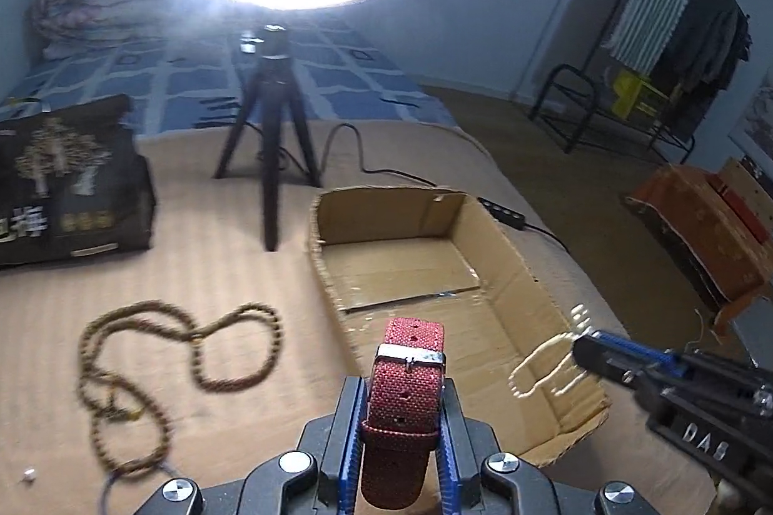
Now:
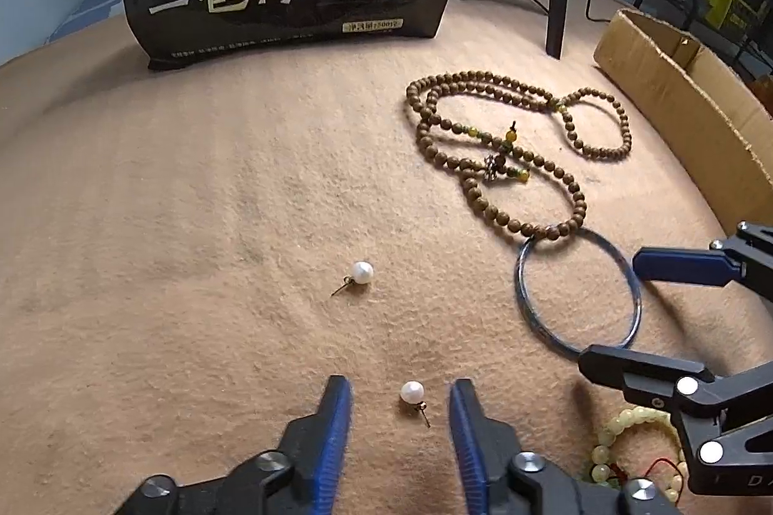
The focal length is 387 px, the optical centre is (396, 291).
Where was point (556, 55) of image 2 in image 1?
[270, 246]
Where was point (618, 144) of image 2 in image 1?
[255, 369]
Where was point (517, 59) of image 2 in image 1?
[209, 268]
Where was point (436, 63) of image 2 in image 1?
[128, 289]
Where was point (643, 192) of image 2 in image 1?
[257, 421]
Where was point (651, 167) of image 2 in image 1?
[293, 387]
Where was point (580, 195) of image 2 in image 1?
[165, 436]
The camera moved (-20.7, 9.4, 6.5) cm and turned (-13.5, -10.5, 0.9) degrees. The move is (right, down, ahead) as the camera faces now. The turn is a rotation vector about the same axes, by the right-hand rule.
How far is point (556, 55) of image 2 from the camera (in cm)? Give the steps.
Same point in image 1: (270, 246)
Lens distortion: too large to triangulate
Depth by eye ~ 28.1 cm
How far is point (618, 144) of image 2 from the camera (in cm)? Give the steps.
Same point in image 1: (255, 369)
Lens distortion: too large to triangulate
Depth by eye ~ 22.5 cm
